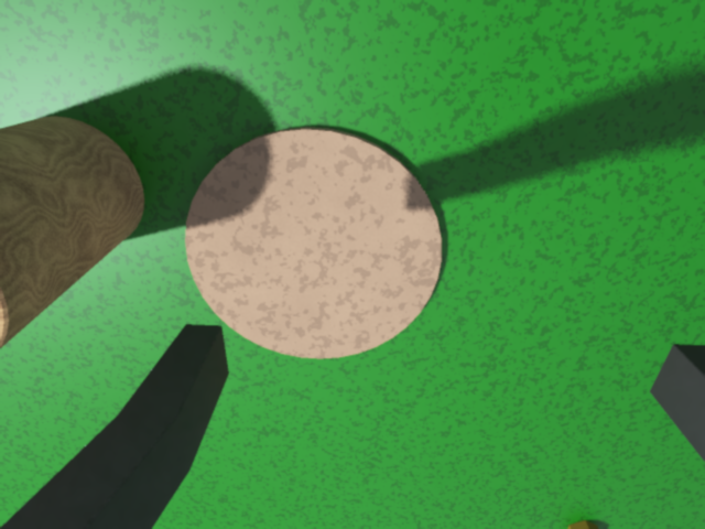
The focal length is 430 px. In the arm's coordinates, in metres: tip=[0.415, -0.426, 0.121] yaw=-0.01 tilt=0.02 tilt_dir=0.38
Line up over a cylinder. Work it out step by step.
Cylinder: pixel (58, 212)
Where the gripper would land: (408, 229)
Gap right in the picture ≈ -0.097 m
Gap up in the picture ≈ 0.019 m
Picture right, in the arm's axes = (cos(yaw), sin(yaw)) = (cos(-0.01), sin(-0.01)) = (1.000, -0.010)
Picture up, in the arm's axes = (-sin(yaw), cos(yaw)) = (0.010, 1.000)
Move = gap right × picture right + gap up × picture up = -0.097 × (1.000, -0.010) + 0.019 × (0.010, 1.000) = (-0.097, 0.020) m
Goal = tip + move = (0.415, -0.426) + (-0.097, 0.020) = (0.318, -0.406) m
Distance to move = √((-0.097)² + 0.020²) = 0.099 m
Lined up to begin with (within 0.02 m)? 0.099 ≥ 0.02, so no
